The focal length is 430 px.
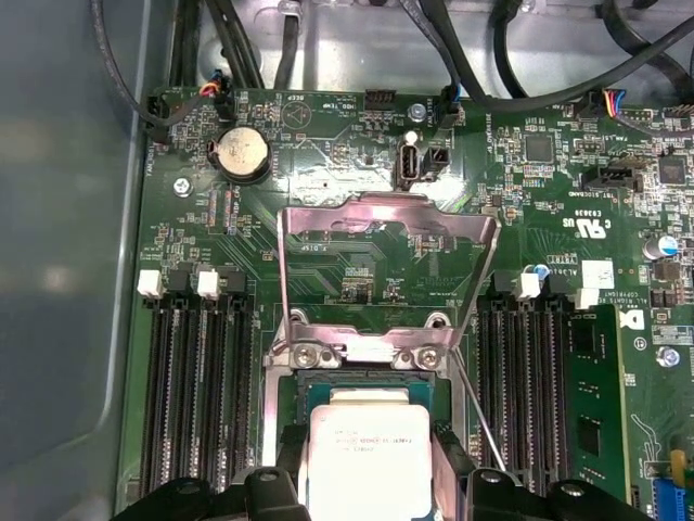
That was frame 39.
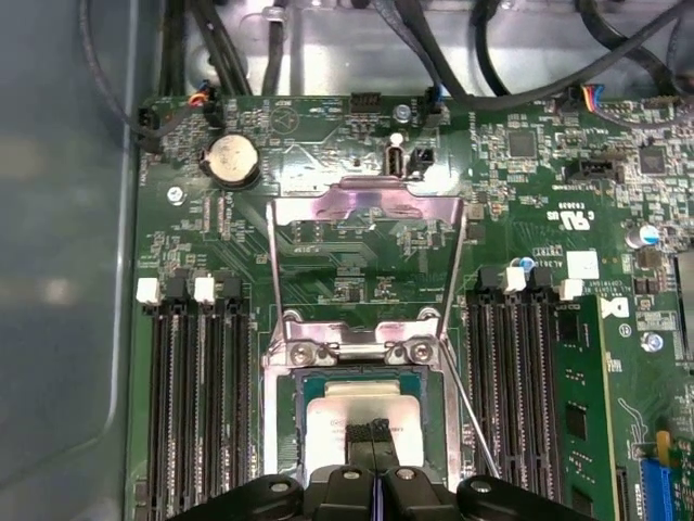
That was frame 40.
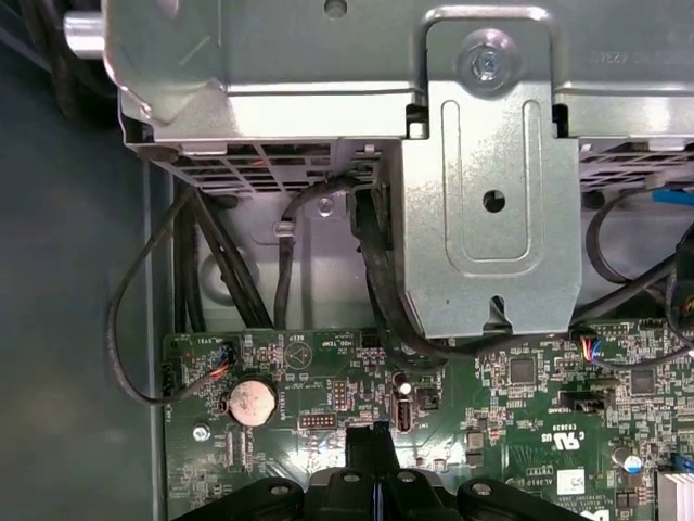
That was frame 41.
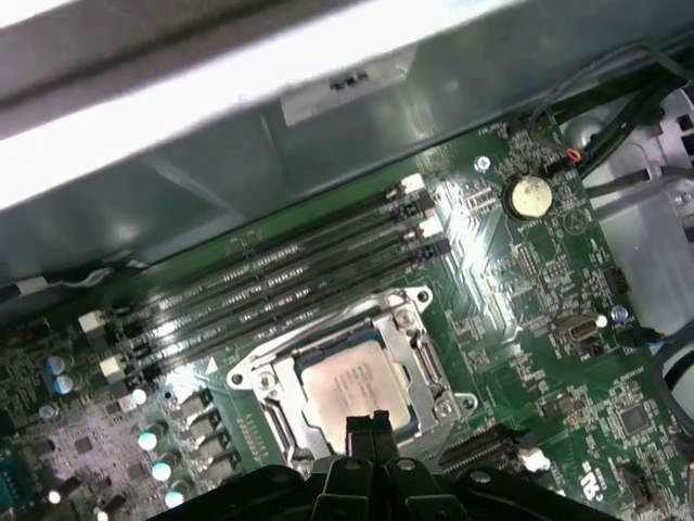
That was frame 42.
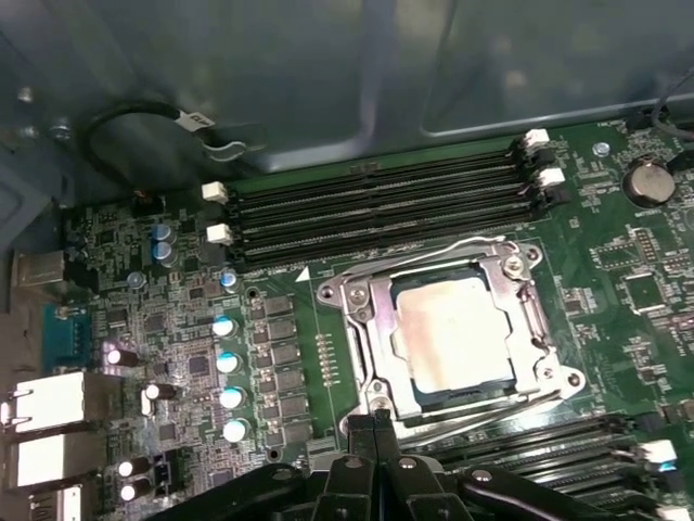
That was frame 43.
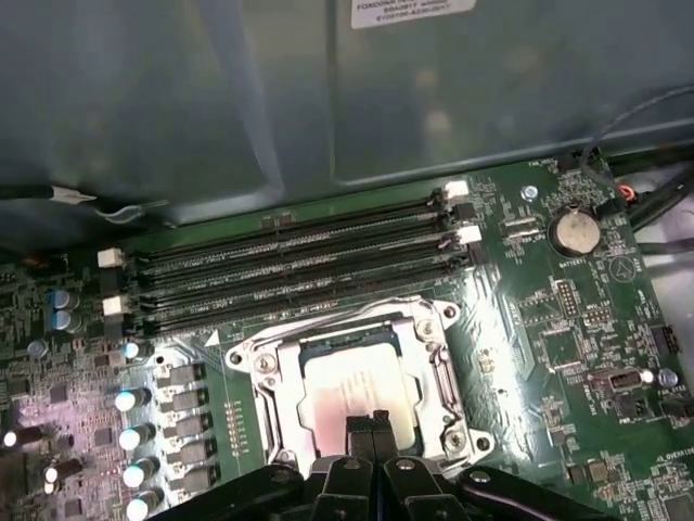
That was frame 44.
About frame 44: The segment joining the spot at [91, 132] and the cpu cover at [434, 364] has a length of 147 millimeters.
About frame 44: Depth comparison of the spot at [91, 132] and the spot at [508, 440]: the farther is the spot at [508, 440].
